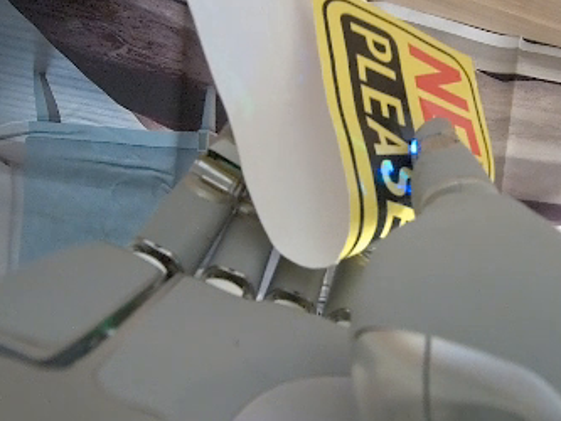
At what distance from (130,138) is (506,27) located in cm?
53.7

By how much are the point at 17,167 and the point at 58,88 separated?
113 mm

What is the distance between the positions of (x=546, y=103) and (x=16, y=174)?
0.746 meters

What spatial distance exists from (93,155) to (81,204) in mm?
65

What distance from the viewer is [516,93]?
50.6cm

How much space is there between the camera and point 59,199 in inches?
21.97

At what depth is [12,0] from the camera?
51.7cm

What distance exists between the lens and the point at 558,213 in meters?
0.507

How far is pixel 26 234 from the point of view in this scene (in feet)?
1.854

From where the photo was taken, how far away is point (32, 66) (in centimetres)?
52.1

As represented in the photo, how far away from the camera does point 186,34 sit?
0.510 m

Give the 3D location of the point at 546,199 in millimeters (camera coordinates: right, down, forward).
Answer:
(400, -15, 503)

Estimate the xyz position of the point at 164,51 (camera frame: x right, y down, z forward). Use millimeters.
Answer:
(-143, -189, 510)

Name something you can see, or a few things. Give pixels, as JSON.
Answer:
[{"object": "bumper sticker", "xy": [388, 101]}]

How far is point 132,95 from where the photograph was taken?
1.710ft
